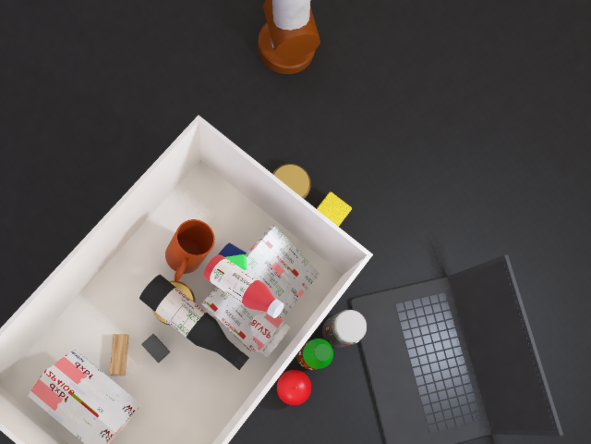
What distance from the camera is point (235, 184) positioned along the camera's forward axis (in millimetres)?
1366

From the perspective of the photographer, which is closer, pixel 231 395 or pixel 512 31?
pixel 231 395

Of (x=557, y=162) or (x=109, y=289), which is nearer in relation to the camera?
(x=109, y=289)

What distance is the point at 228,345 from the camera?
1.226m

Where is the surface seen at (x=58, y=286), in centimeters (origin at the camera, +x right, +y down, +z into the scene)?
(-41.1, 11.1, 114.2)

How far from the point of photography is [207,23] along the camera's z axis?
147.2 centimetres

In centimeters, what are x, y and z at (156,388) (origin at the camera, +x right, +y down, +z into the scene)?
(-26.8, 32.2, 127.2)

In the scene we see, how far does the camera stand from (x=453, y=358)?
1350 mm

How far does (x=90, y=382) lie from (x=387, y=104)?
85.2cm

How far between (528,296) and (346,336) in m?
0.459

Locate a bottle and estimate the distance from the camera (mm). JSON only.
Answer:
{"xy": [242, 286], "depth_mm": 1142}

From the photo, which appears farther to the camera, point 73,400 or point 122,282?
point 122,282

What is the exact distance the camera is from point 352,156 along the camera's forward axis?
144.0cm

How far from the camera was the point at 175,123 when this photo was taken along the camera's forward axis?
4.618ft

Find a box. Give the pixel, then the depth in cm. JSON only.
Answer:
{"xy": [84, 399], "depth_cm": 115.5}

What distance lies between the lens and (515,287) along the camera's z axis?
3.931 feet

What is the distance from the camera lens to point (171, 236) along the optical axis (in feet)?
4.416

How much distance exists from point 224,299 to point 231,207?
0.232m

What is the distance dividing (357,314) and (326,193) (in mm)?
306
